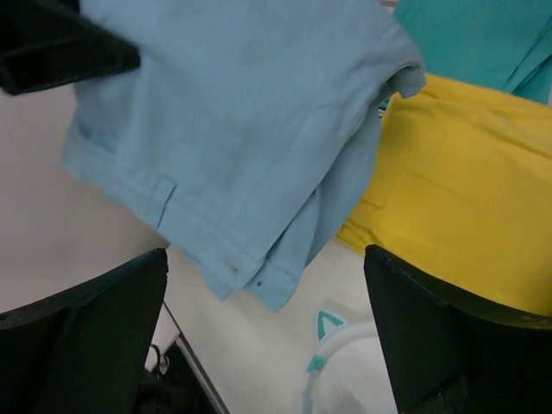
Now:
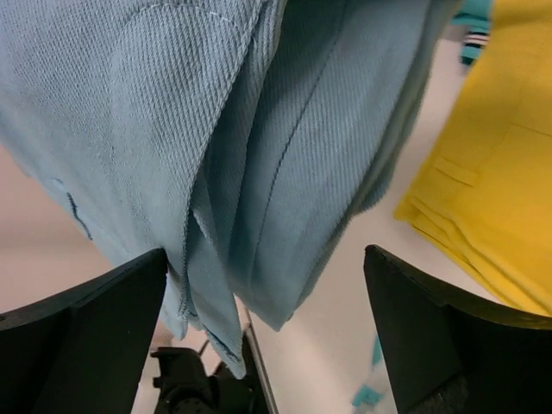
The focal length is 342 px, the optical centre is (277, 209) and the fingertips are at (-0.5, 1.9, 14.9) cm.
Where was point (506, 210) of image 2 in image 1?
[403, 224]
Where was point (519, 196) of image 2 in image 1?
[409, 215]
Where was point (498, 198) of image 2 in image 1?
[398, 216]
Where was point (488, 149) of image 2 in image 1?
[389, 186]
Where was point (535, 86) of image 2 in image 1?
[417, 149]
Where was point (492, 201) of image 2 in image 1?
[394, 218]
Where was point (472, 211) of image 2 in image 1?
[382, 225]
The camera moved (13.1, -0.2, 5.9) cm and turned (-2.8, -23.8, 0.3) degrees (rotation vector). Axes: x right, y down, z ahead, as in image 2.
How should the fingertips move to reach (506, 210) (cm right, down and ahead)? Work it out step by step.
In image 1: (403, 224)
Lens distortion: small
Without the rotation = (403, 224) rotated by (2.8, 23.8, -0.3) degrees = (607, 208)
Disparity in x = 607 - 506 = 101 px
Pixels from centre = 607 - 277 = 330 px
Depth = (focal length * move right - pixels from centre * move ahead) / disparity = (342 * 13.1 - 330 * 5.9) / 101 = (4480.2 - 1947) / 101 = 2533.2 / 101 = 25.1 cm
Right of the camera: about 17.1 cm
Down from the camera: about 0.1 cm
Offset = (right, down, depth) - fingertips = (17.1, 0.1, 25.1) - (-0.5, 1.9, 14.9) = (17.6, -1.8, 10.2) cm
Between the fingers? no
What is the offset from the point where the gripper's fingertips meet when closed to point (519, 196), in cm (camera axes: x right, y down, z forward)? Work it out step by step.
In image 1: (409, 215)
Lens distortion: small
Without the rotation = (409, 215) rotated by (2.8, 23.8, -0.3) degrees = (618, 196)
Disparity in x = 618 - 519 = 99 px
Pixels from centre = 618 - 277 = 341 px
Depth = (focal length * move right - pixels from centre * move ahead) / disparity = (342 * 13.1 - 341 * 5.9) / 99 = (4480.2 - 2011.9) / 99 = 2468.3 / 99 = 24.9 cm
Right of the camera: about 17.9 cm
Down from the camera: about -1.0 cm
Offset = (right, down, depth) - fingertips = (17.9, -1.0, 24.9) - (-0.5, 1.9, 14.9) = (18.4, -2.9, 10.0) cm
Between the fingers? no
